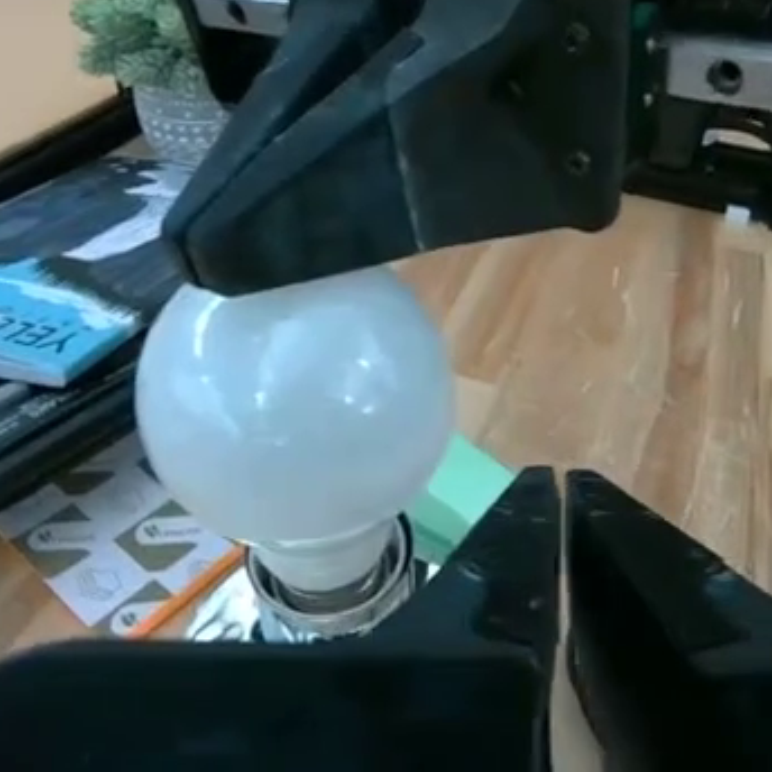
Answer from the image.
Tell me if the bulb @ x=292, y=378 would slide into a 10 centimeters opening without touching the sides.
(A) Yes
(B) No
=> (A)
